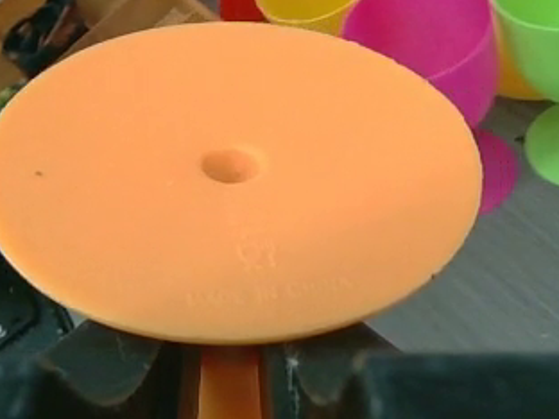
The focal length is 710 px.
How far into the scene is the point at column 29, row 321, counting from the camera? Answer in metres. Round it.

0.59 m

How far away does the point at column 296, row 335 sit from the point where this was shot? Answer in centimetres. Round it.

9 cm

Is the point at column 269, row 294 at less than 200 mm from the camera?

yes

